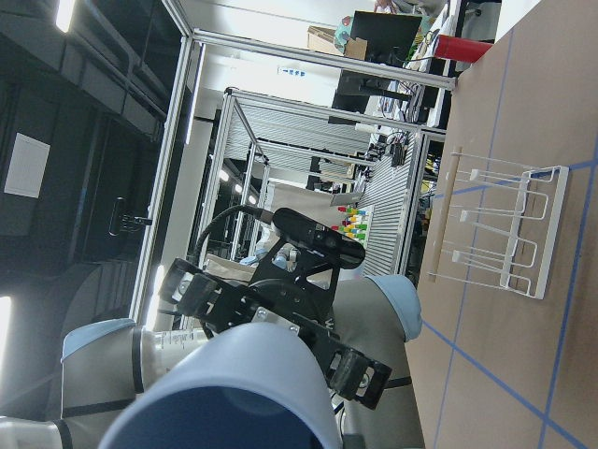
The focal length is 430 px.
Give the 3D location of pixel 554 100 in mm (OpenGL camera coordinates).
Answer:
(480, 230, -808)

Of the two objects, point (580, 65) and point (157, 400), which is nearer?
point (157, 400)

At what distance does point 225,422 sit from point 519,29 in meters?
1.15

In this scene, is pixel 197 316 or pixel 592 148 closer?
pixel 197 316

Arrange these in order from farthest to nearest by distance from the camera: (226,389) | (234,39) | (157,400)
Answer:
(234,39)
(226,389)
(157,400)

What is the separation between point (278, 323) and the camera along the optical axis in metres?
0.32

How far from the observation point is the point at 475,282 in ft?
3.17

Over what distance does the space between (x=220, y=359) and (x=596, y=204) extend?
679mm

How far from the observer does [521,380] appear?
29.55 inches

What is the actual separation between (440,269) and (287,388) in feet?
4.01

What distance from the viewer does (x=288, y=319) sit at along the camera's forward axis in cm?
31.4

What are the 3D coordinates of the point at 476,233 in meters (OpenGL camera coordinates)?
(0.438, -0.026, -1.066)

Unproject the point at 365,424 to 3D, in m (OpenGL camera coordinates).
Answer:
(0.069, -0.210, -0.449)

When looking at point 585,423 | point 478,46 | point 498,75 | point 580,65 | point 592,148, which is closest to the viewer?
point 585,423

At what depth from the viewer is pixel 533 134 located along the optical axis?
0.87 metres

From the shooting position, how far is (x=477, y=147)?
1.17 meters

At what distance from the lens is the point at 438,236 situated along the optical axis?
877mm

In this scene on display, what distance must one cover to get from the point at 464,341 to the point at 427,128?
1211 millimetres

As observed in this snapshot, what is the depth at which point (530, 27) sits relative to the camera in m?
0.97

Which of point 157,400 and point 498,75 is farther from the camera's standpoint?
point 498,75

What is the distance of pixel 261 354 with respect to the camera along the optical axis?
0.16 metres

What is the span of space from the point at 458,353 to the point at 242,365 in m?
1.02

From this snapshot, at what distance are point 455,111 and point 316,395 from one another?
1429mm
